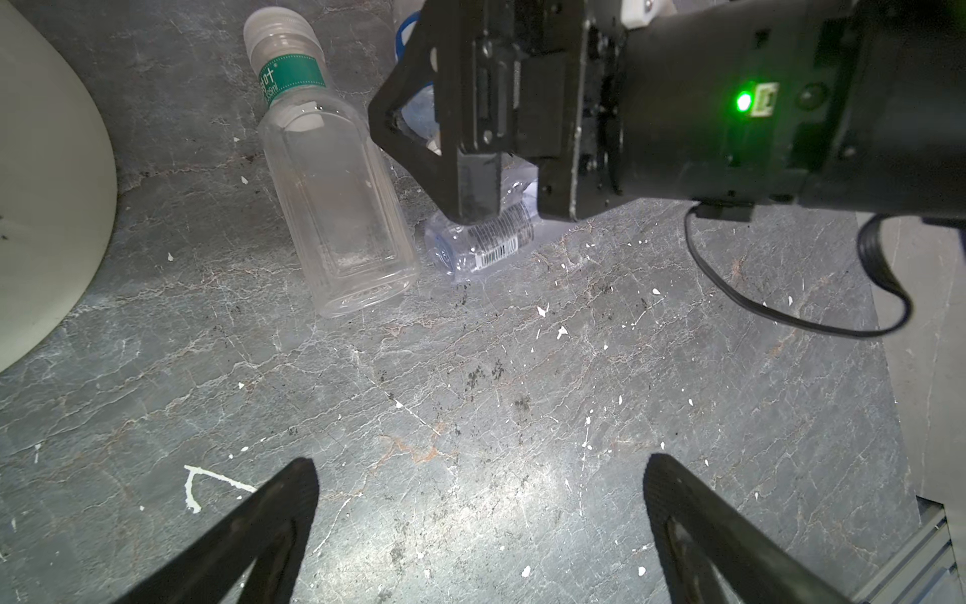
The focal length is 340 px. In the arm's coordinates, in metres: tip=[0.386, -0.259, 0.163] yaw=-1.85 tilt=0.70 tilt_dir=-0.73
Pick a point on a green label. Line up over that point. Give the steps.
Green label: at (287, 72)
Going straight down, the gripper lands at: (404, 399)
Offset right in the image: about -0.076 m
Offset up in the image: about 0.174 m
Image right, in the arm's axes = (cos(yaw), sin(yaw)) = (cos(-1.85), sin(-1.85)) = (-0.276, -0.961)
Image up, in the arm's axes = (-sin(yaw), cos(yaw)) = (0.961, -0.276)
Move = offset right * image right + offset up * image up = -0.076 * (-0.276, -0.961) + 0.174 * (0.961, -0.276) = (0.188, 0.025) m
Goal = tip + move = (0.386, -0.259) + (0.188, 0.025) = (0.574, -0.234) m
Length of the move = sqrt(0.188^2 + 0.025^2) = 0.190 m
Lined up to begin with (within 0.02 m)? 0.190 >= 0.02, so no
